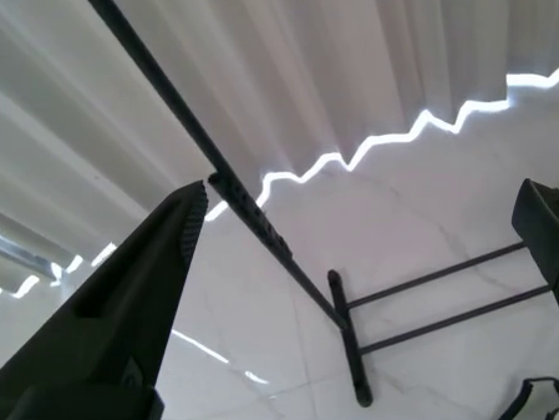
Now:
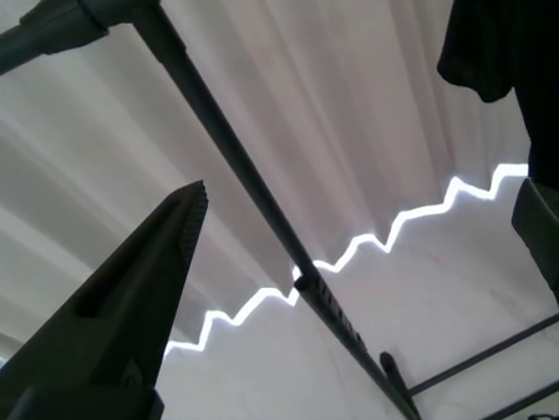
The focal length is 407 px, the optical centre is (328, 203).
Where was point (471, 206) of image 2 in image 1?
[435, 136]
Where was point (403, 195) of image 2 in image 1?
[372, 120]
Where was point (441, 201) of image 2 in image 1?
[407, 130]
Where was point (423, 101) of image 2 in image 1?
[393, 26]
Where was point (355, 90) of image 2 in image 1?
[322, 8]
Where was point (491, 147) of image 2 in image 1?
[458, 83]
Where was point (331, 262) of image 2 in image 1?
[298, 174]
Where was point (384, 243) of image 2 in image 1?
[347, 164]
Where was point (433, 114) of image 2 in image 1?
[404, 40]
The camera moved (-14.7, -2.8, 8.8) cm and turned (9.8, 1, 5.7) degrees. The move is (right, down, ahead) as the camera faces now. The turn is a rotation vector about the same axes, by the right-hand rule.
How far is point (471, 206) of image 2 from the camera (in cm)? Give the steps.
Same point in image 1: (435, 136)
Lens distortion: small
Without the rotation = (435, 136) rotated by (-9.8, -1, -5.7) degrees = (422, 197)
Disparity in x = 422 - 471 = -49 px
Pixels from centre = 422 - 328 = 94 px
Depth = (focal length * move right - pixels from centre * move ahead) / disparity = (407 * (-14.7) - 94 * 8.8) / (-49) = (-5982.9 - 827.2) / (-49) = -6810.1 / (-49) = 139.0 cm
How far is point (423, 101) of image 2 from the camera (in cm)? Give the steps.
Same point in image 1: (393, 26)
Lens distortion: small
Without the rotation = (393, 26) rotated by (-9.8, -1, -5.7) degrees = (369, 99)
Disparity in x = 369 - 423 = -54 px
Pixels from centre = 369 - 328 = 41 px
Depth = (focal length * move right - pixels from centre * move ahead) / disparity = (407 * (-14.7) - 41 * 8.8) / (-54) = (-5982.9 - 360.8) / (-54) = -6343.7 / (-54) = 117.5 cm
